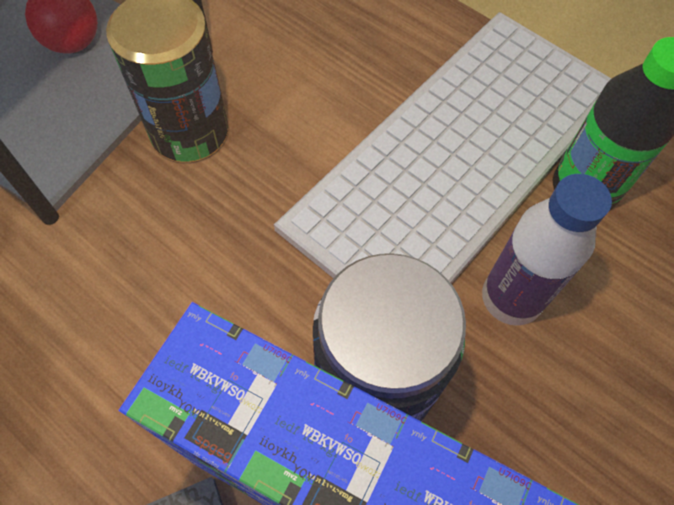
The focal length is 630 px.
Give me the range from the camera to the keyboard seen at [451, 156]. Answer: About 0.507 m
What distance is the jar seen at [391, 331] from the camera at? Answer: About 0.312 m
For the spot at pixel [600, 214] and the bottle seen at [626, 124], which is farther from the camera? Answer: The bottle seen at [626, 124]
